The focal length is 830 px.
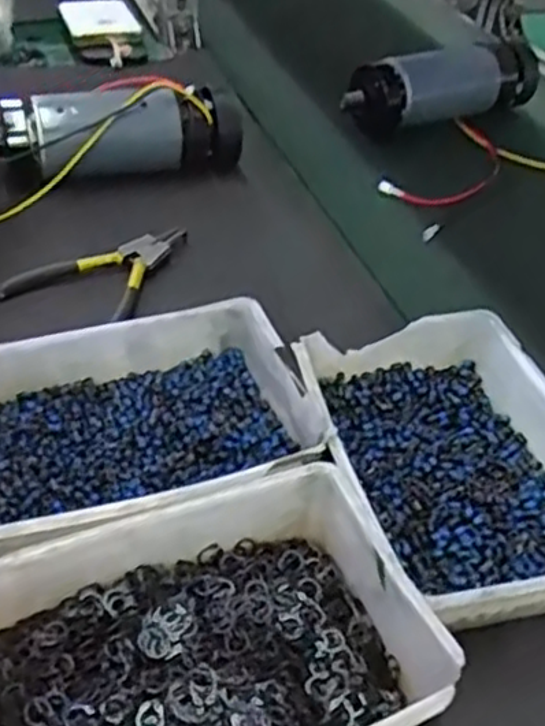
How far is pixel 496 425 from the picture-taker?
1.731 ft

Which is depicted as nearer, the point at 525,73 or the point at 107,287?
the point at 107,287

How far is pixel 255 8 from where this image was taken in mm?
1379

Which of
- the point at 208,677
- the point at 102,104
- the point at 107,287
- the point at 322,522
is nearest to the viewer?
the point at 208,677

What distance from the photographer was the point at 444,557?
451 millimetres

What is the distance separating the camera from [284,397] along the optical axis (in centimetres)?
50.1

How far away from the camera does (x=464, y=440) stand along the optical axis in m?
0.517

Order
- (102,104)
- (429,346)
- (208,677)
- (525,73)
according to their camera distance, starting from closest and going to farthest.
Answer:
(208,677), (429,346), (102,104), (525,73)

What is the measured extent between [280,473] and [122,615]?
0.106m

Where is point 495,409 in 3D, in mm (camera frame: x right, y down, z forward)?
(143, 30, 540)

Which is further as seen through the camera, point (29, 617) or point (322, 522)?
point (322, 522)

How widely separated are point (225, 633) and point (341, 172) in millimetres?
545

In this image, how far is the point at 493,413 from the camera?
21.16 inches

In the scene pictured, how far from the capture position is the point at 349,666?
0.389m

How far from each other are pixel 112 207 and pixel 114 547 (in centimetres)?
41.5

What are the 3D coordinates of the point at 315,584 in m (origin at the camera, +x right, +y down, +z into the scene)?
(0.022, 0.112, 0.418)

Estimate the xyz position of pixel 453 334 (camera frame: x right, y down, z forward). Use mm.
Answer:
(118, -19, 547)

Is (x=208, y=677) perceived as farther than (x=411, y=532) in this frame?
No

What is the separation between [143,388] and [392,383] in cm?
16.2

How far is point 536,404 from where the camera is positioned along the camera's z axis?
50.7 centimetres

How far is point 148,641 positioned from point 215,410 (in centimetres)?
16.9

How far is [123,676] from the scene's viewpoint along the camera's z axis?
36.9 centimetres

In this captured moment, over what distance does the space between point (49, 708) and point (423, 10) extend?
131.4cm
